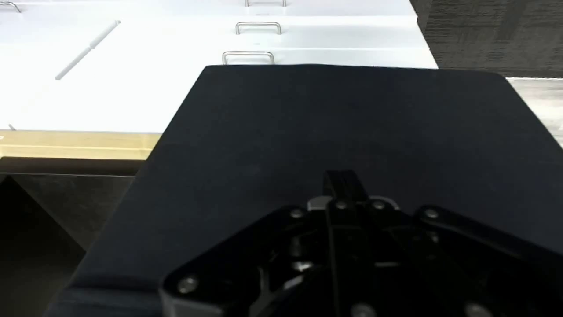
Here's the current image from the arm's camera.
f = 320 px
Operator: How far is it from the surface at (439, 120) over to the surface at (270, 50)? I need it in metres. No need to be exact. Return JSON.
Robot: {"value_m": 0.53}
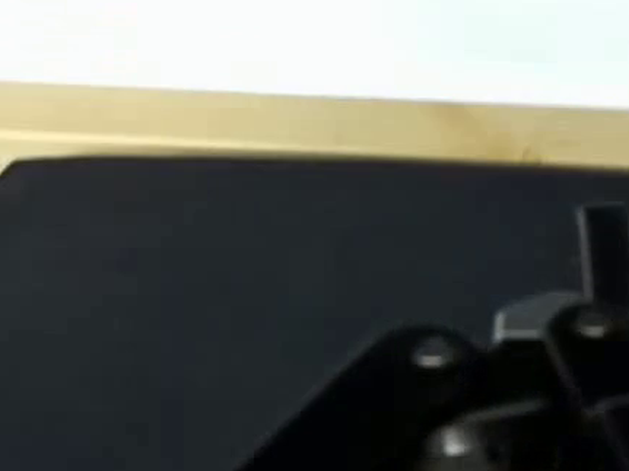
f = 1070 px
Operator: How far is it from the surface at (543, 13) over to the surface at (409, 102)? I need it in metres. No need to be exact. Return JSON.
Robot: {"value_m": 0.10}
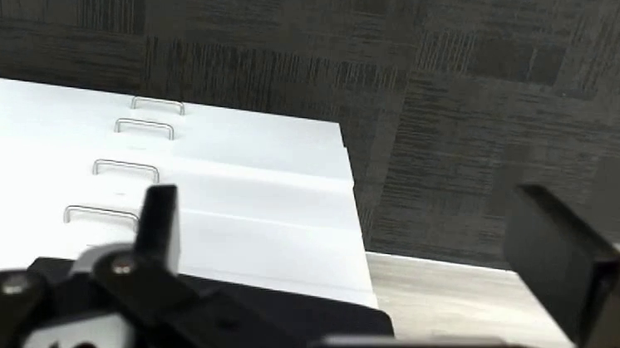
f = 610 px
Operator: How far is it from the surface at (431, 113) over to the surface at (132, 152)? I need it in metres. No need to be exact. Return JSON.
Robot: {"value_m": 0.73}
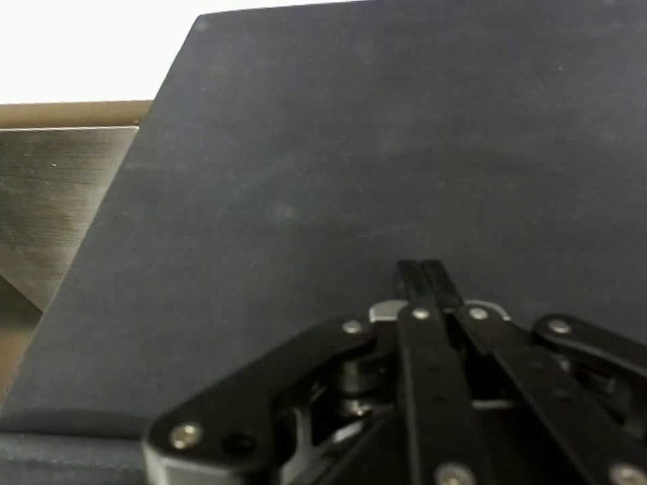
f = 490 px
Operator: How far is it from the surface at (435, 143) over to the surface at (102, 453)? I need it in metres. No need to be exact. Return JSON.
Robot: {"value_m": 0.17}
